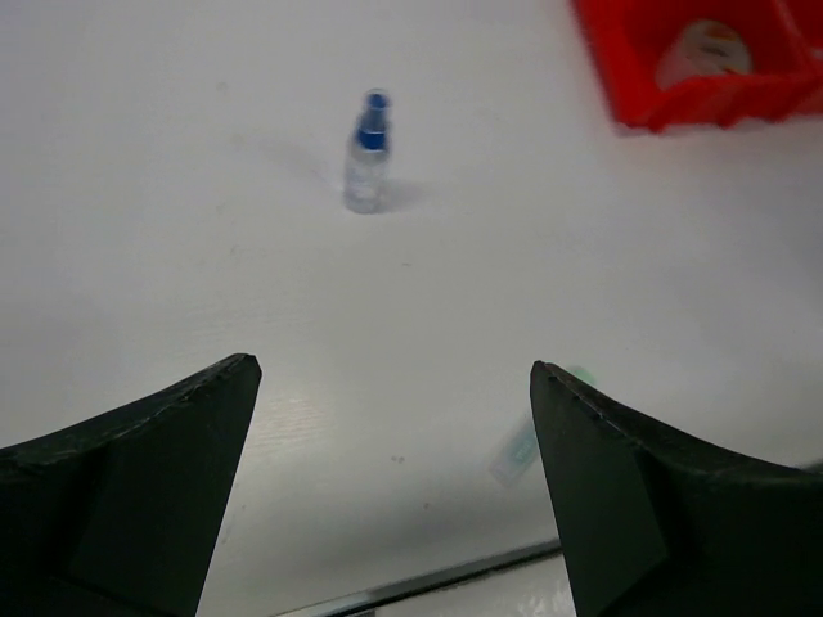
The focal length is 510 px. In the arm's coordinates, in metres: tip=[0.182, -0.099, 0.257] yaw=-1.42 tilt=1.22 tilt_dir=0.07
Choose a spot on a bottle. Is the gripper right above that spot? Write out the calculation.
Bottle: at (367, 160)
Where the gripper would land: (338, 439)
Offset right in the image ≈ 0.006 m
Offset up in the image ≈ 0.189 m
Image right, in the arm's axes = (cos(yaw), sin(yaw)) = (cos(-1.42), sin(-1.42)) = (0.150, -0.989)
Image up, in the arm's axes = (-sin(yaw), cos(yaw)) = (0.989, 0.150)
Move = offset right · image right + offset up · image up = 0.006 · (0.150, -0.989) + 0.189 · (0.989, 0.150) = (0.188, 0.022) m
Goal = tip + move = (0.182, -0.099) + (0.188, 0.022) = (0.370, -0.077) m
Length of the move = √(0.188² + 0.022²) = 0.189 m
Lined up (within 0.02 m)? 0.189 ≥ 0.02, so no
